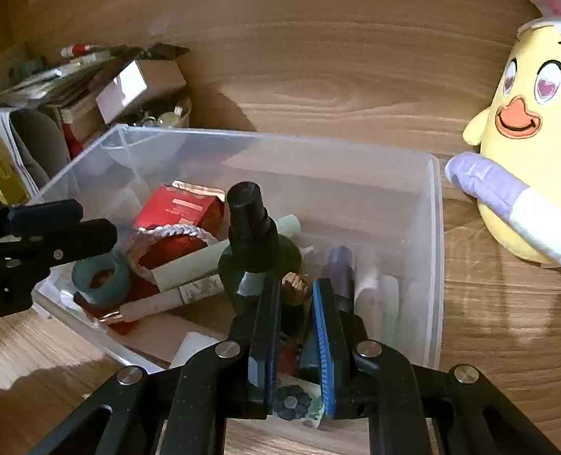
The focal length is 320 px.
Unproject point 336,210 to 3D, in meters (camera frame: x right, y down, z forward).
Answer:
(0.041, -0.012, 0.228)

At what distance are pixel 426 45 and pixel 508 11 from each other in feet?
0.290

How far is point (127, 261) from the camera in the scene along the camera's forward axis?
18.8 cm

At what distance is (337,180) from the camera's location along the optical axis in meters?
0.207

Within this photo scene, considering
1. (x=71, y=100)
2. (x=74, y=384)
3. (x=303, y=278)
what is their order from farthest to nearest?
(x=71, y=100)
(x=74, y=384)
(x=303, y=278)

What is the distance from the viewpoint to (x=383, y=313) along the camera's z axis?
15.6cm

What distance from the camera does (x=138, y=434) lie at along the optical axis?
55 mm

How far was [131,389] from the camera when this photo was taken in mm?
64

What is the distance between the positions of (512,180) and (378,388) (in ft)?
0.467

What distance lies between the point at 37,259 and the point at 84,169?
137 mm

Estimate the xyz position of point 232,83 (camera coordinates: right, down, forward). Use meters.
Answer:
(-0.052, -0.152, 0.307)

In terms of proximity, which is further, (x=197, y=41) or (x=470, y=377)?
(x=197, y=41)

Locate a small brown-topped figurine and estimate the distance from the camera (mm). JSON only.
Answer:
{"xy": [297, 283], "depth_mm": 133}

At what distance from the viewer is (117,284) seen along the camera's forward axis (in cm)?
17.5

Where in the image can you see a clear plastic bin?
(435, 240)

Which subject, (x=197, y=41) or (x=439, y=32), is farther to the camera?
(x=197, y=41)

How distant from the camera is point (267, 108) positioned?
12.46 inches

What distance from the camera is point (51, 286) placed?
7.72 inches

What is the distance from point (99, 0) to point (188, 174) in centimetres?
27.0
